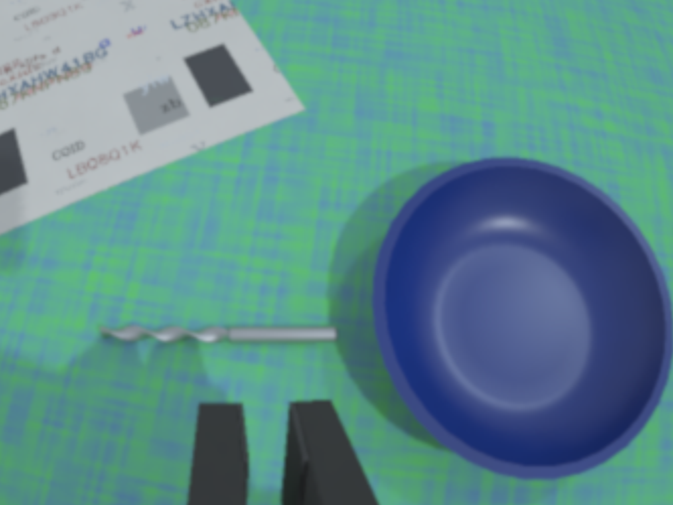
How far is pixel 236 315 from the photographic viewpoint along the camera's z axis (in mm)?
152

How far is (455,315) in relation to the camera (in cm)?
15.3

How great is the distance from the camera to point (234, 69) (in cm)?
18.8

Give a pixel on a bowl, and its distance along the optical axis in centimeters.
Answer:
[524,317], 15.4 centimeters

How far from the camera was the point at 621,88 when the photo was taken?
199 millimetres

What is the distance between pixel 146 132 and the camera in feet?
0.57

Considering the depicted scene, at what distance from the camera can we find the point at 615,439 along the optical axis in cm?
12.8

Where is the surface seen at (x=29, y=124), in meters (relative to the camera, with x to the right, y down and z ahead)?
(-0.102, -0.044, 0.173)

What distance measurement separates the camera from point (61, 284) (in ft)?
0.50

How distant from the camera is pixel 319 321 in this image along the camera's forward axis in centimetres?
15.3
